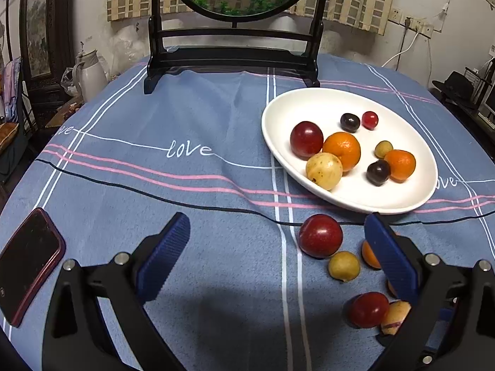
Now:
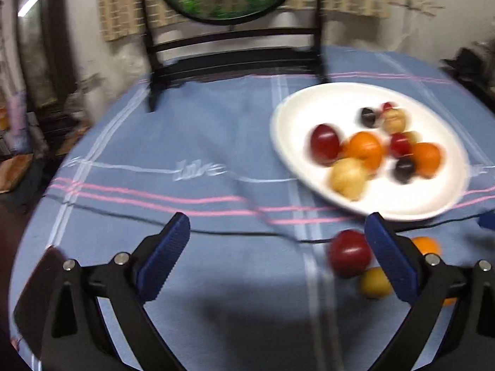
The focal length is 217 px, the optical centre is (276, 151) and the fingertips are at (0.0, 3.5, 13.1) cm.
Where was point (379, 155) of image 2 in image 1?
[356, 155]
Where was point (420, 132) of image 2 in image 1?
[396, 141]
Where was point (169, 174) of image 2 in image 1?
[160, 151]
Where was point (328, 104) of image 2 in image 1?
[316, 105]
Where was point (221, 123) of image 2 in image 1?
[214, 112]
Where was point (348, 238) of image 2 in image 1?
[320, 222]
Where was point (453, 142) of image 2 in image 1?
[426, 155]
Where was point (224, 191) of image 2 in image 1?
[211, 171]
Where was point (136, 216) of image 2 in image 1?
[126, 185]
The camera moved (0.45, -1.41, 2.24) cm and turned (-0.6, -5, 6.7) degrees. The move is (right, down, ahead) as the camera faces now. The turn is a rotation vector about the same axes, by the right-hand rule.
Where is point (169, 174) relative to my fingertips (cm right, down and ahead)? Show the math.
In image 1: (160, 151)
Lens distortion: too large to triangulate
Depth by eye ≈ 23.1 cm
Right of the camera ≈ -12.5 cm
Down from the camera ≈ 2.7 cm
Offset = (right, down, depth) − fingertips = (-12.5, 2.7, 23.1) − (0.0, 3.5, 13.1) = (-12.5, -0.8, 10.0) cm
Would the fingertips close on that exact spot? no
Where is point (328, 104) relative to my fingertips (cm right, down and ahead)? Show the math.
In image 1: (316, 105)
Lens distortion: small
Corrected for the turn = (316, 105) rotated by (0.6, 5, -6.7) degrees = (330, 96)
Parallax in y = 96 − 104 = -8 px, too small to triangulate
Depth by eye ≈ 31.5 cm
Right of the camera ≈ 7.9 cm
Down from the camera ≈ -7.2 cm
Offset = (right, down, depth) − fingertips = (7.9, -7.2, 31.5) − (0.0, 3.5, 13.1) = (7.9, -10.7, 18.4) cm
Would the fingertips close on that exact spot? no
